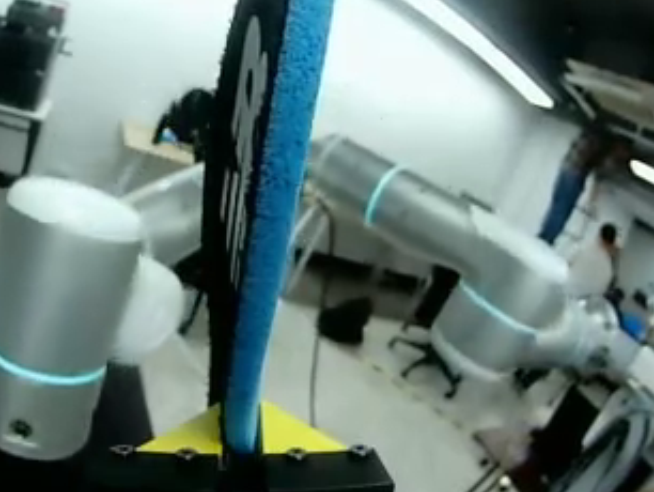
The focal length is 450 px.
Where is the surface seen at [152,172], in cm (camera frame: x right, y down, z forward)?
(-123.4, -53.0, 302.7)

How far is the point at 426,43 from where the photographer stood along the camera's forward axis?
3691 mm

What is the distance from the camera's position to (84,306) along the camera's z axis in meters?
0.24

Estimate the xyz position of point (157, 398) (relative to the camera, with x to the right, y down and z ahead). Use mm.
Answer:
(-706, 664, 1757)

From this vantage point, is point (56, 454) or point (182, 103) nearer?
point (56, 454)

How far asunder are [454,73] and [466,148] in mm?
781

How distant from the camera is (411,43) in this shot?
3.62 meters

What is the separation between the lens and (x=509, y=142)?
15.314 ft

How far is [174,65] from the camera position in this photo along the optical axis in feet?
9.11

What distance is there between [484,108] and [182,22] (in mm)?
3044

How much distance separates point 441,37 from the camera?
3742mm

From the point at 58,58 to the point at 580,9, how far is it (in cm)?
428.7

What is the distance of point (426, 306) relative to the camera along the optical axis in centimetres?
343.6

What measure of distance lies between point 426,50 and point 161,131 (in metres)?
2.46

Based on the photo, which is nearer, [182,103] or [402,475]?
[402,475]

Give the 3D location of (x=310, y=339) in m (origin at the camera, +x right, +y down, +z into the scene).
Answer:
(-0.095, 0.606, 2.913)

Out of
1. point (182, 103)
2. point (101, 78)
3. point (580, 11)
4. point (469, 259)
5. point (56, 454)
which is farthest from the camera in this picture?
point (580, 11)

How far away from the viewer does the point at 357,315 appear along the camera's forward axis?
10.194 ft

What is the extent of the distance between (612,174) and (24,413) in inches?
235.74

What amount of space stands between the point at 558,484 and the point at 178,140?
108.49 inches

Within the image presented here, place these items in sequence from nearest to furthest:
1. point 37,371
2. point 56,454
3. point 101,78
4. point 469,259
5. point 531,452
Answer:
point 37,371 → point 56,454 → point 469,259 → point 531,452 → point 101,78

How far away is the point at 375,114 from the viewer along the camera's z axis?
374.1 centimetres

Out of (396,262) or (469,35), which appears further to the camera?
(396,262)
